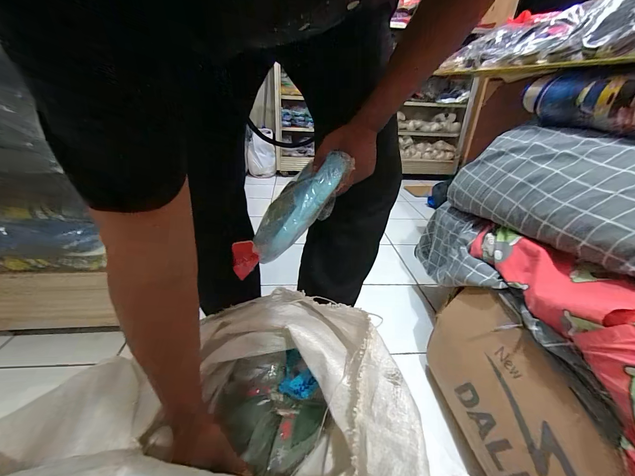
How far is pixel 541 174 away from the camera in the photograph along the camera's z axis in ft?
1.808

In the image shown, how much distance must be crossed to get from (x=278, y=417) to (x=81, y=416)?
0.970 ft

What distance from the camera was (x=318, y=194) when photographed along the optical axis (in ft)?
1.267

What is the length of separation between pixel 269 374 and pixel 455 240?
1.849ft

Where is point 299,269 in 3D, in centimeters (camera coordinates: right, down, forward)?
(-4.5, 7.8, 67.2)

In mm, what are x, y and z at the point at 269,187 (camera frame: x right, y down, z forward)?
(-386, -409, 2201)

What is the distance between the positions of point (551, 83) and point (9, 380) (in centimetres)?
151.4

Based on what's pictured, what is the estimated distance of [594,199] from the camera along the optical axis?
1.463 feet

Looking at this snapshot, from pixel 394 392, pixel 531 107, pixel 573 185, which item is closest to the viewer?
pixel 394 392

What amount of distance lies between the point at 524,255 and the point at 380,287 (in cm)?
52.9

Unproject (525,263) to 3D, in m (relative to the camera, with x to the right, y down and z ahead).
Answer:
(0.398, 0.048, 0.520)

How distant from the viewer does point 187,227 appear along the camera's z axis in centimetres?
28.2

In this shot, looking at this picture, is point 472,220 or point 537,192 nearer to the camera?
point 537,192

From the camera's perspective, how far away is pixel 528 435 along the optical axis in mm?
407

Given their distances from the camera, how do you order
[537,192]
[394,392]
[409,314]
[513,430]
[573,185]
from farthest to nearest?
[409,314] > [537,192] > [573,185] > [513,430] > [394,392]

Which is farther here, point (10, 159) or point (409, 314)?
point (409, 314)

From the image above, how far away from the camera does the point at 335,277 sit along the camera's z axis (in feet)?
1.868

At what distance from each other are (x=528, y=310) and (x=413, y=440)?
1.051 feet

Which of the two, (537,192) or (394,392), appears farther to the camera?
(537,192)

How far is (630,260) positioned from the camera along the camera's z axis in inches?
14.23

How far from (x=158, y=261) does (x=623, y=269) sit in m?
0.594

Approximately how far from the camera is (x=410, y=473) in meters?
0.290

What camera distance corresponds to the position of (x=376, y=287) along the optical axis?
1.008m
